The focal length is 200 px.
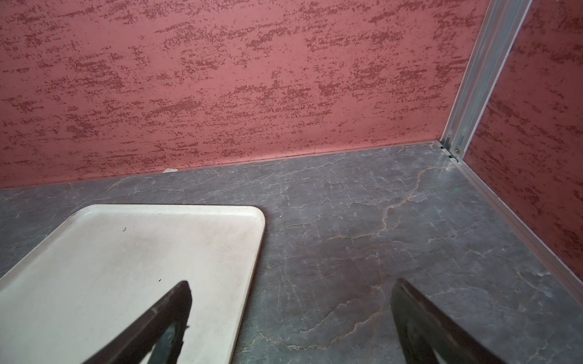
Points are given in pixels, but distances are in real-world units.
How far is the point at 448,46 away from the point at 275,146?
33.9 cm

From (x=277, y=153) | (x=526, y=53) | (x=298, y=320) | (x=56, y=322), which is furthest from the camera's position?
(x=277, y=153)

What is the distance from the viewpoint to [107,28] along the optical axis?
0.322 meters

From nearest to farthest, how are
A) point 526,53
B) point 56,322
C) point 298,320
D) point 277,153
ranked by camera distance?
1. point 298,320
2. point 56,322
3. point 526,53
4. point 277,153

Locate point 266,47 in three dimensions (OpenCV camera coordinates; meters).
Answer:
(-0.035, -0.197, 0.332)

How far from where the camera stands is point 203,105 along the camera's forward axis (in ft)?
1.297

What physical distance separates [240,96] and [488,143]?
44.6 cm

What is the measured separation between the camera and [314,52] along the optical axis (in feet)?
1.103

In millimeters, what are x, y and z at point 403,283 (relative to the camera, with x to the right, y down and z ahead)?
(50, 43, 88)

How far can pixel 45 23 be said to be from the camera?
1.050ft

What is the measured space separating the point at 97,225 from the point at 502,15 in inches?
28.18

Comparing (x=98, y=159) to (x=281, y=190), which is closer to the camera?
(x=281, y=190)

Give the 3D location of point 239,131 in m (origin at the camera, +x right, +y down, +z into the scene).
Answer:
(-0.102, -0.089, 0.429)

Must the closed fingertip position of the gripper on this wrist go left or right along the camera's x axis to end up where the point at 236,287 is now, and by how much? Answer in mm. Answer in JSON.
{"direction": "left", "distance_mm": 62}

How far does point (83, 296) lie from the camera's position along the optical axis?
0.888 feet

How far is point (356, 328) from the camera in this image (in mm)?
204

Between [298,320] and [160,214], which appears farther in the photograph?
[160,214]

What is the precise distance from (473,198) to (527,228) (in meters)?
0.099

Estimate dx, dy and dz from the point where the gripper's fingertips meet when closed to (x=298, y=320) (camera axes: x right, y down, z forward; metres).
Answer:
(0.012, 0.092, 0.122)

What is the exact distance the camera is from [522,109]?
29.4 centimetres

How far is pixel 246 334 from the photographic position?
0.704ft

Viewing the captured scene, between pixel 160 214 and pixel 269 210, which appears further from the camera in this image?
pixel 160 214

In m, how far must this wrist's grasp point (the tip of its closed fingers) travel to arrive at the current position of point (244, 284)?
0.178

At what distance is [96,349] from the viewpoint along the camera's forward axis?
223 mm

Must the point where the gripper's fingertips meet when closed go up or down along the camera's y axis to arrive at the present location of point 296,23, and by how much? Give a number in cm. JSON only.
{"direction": "up", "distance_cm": 26.9}

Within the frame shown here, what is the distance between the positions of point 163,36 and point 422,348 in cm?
44.2

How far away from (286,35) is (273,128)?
0.155 m
